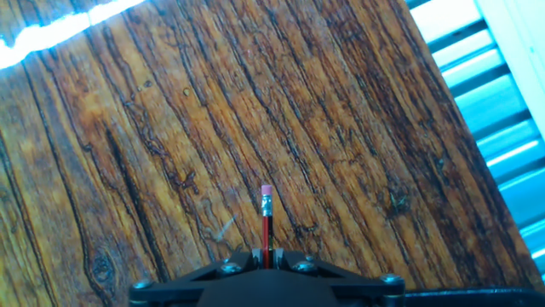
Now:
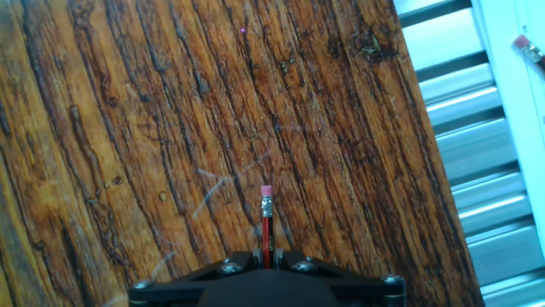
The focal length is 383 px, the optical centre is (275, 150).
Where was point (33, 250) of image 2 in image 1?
[83, 152]
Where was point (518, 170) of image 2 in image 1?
[487, 28]
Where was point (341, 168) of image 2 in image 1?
[333, 47]
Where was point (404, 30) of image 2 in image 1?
out of view
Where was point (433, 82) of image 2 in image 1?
out of view
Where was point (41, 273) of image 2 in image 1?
[91, 171]
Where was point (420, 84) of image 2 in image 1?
out of view
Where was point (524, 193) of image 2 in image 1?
[497, 47]
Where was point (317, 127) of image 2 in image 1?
[308, 16]
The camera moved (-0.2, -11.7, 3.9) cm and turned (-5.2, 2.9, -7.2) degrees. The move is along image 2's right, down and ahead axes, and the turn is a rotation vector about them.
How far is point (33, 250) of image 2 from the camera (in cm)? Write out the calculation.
In image 1: (83, 152)
Lens distortion: small
With the camera's turn undone = (83, 152) rotated by (5.2, -2.9, 7.2) degrees = (60, 91)
Disparity in y = 91 - 250 = -159 px
Pixels from centre = 91 - 150 = -59 px
Depth = (focal length · move down - pixels from centre · move ahead) / disparity = (383 · (-11.7) - (-59) · 3.9) / (-159) = (-4481.1 - (-230.1)) / (-159) = -4251 / (-159) = 26.7 cm
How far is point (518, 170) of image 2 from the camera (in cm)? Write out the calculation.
In image 1: (487, 28)
Lens distortion: small
With the camera's turn undone = (487, 28) rotated by (5.2, -2.9, 7.2) degrees = (484, 19)
Disparity in y = 19 - 170 = -151 px
Pixels from centre = 19 - 150 = -131 px
Depth = (focal length · move down - pixels from centre · move ahead) / disparity = (383 · (-11.7) - (-131) · 3.9) / (-151) = (-4481.1 - (-510.9)) / (-151) = -3970.2 / (-151) = 26.3 cm
